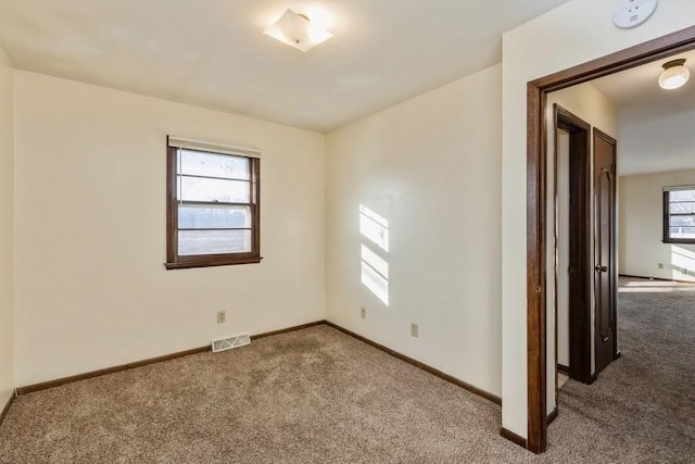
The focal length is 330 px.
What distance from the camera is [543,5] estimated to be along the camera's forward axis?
1689 mm

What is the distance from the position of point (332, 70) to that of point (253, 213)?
1794 mm

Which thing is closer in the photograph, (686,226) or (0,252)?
(0,252)

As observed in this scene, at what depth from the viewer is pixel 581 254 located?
267cm

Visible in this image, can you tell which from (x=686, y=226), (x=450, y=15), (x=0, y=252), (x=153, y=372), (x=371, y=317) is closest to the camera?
(x=450, y=15)

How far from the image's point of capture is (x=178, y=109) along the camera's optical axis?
311cm

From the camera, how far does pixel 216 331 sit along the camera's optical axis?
3350mm

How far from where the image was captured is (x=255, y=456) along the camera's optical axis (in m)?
1.78

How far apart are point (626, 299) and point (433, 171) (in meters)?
4.92

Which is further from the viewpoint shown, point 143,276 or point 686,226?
point 686,226

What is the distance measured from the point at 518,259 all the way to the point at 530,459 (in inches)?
42.2

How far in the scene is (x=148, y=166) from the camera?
2.95 meters

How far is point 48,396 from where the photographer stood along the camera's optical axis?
2398mm

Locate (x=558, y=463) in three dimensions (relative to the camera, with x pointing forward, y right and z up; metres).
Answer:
(1.73, 1.11, -1.22)

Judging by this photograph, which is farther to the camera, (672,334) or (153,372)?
(672,334)

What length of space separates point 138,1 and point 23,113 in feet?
5.13

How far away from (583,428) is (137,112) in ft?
13.5

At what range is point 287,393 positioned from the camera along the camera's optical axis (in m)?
2.45

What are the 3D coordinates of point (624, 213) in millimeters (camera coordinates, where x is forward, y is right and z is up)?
(7594, 6432, 428)

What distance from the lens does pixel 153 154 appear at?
2975mm

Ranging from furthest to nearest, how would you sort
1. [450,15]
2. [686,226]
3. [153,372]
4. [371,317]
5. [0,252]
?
[686,226] > [371,317] > [153,372] > [0,252] > [450,15]

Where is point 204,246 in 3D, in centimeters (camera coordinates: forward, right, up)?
(330, -144, -14)

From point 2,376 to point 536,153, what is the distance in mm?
3573
